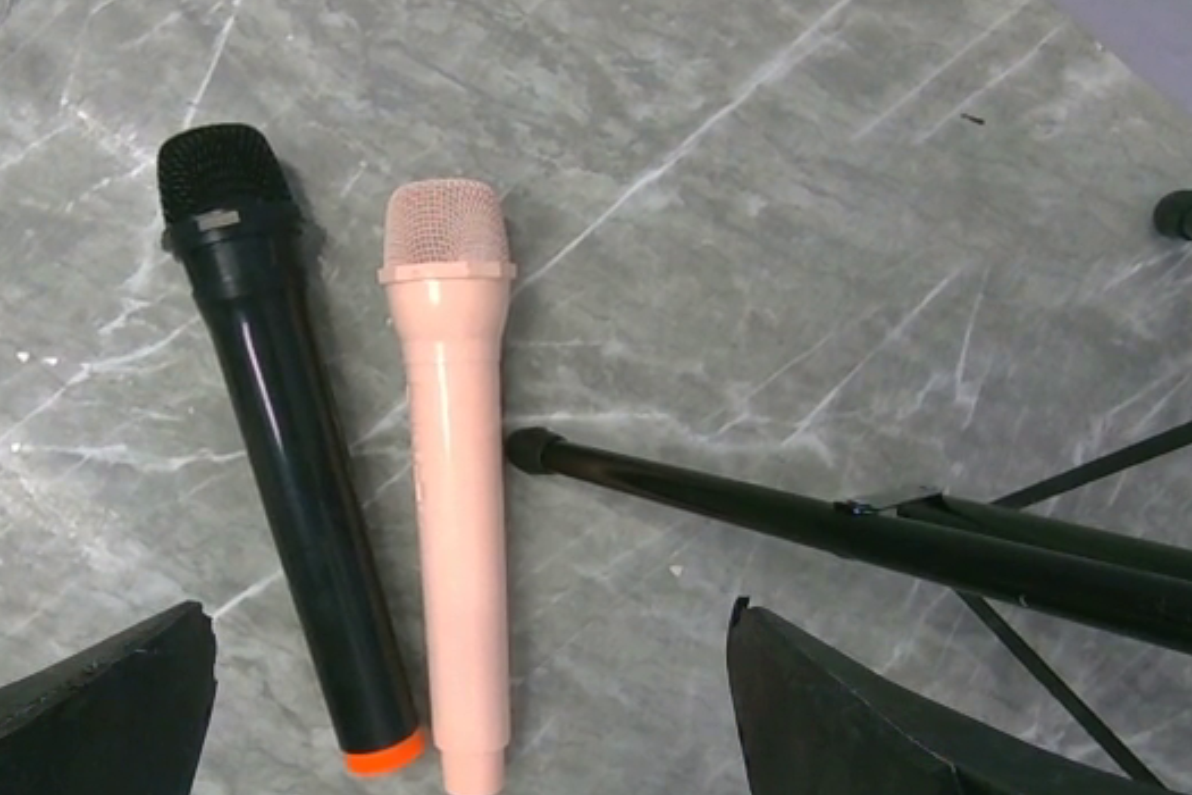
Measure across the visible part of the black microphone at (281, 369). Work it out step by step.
Real span ≈ 24.0 cm
Endpoints: (197, 127), (417, 755)
Span in pixels = sqrt((417 - 197)^2 + (755 - 127)^2) = 665 px
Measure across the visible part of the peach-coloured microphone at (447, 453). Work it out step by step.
Real span ≈ 23.2 cm
Endpoints: (447, 180), (447, 793)
Span in pixels = 793 - 180 = 613 px
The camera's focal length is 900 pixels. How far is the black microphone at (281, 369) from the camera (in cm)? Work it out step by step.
Depth = focal length * real span / span in pixels = 900 * 24.0 / 665 = 32.5 cm
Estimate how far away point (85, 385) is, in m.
0.347
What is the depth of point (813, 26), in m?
0.347
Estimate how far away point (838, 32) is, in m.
0.347
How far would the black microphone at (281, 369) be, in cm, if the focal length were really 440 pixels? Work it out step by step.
Depth = focal length * real span / span in pixels = 440 * 24.0 / 665 = 15.9 cm
